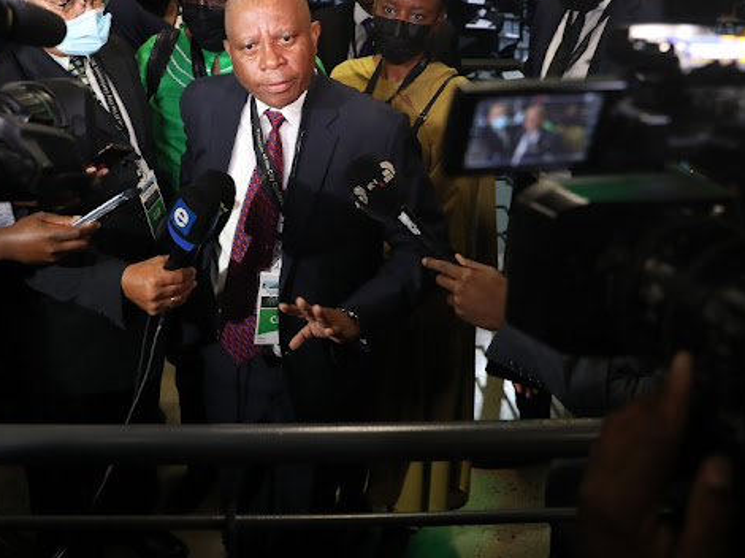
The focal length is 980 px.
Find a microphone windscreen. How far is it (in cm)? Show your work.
Location: (202, 210)
Opposite edges: (178, 244), (225, 175)
Apparent size = √((225 - 178)² + (244 - 175)²) = 83 px
Physical size ≈ 11.0 cm
Distance = focal length · physical size / apparent size = 980 · 11.0 / 83 = 129.9 cm
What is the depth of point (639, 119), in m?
0.830
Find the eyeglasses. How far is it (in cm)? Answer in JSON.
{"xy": [78, 0], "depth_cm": 166.6}
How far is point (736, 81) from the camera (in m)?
0.796
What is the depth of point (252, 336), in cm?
149.5
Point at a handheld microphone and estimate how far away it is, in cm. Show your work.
Location: (390, 202)
Opposite edges: (352, 162), (447, 260)
Apparent size = √((447 - 352)² + (260 - 162)²) = 136 px
Physical size ≈ 18.3 cm
Distance = focal length · physical size / apparent size = 980 · 18.3 / 136 = 131.9 cm
